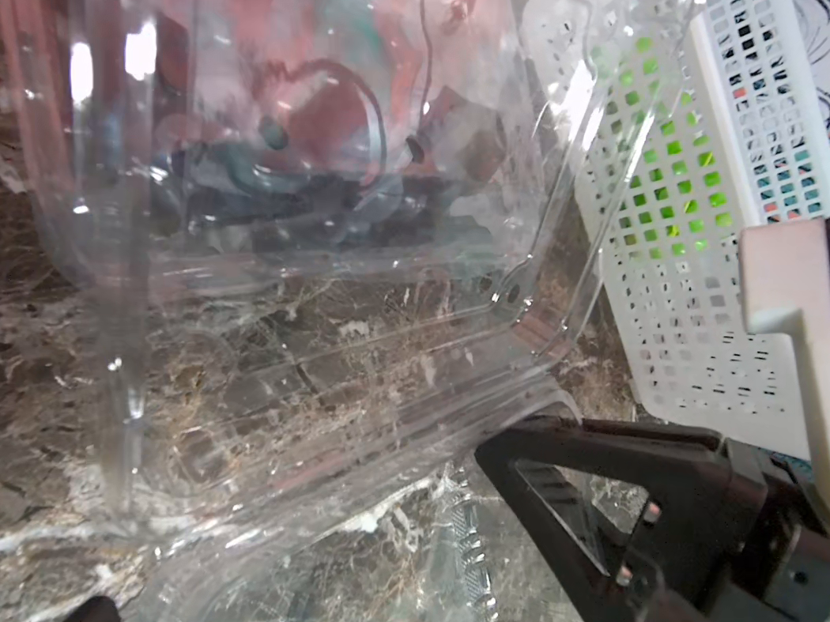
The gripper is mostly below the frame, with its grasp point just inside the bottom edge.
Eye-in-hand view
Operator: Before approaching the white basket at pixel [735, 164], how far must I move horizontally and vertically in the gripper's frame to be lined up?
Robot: right 17.2 centimeters; up 3.5 centimeters
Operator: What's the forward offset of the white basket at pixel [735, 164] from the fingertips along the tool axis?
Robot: 19.7 centimeters
